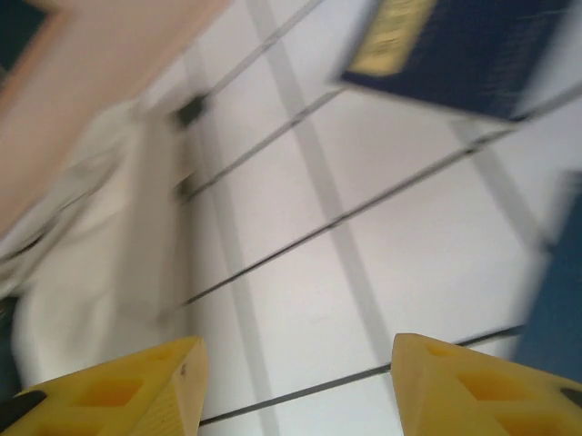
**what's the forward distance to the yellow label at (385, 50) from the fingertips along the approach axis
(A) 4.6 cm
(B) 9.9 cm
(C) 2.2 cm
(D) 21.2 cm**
(D) 21.2 cm

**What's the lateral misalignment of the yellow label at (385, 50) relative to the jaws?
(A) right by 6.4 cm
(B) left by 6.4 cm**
(A) right by 6.4 cm

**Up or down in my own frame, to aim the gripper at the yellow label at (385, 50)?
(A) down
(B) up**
(B) up

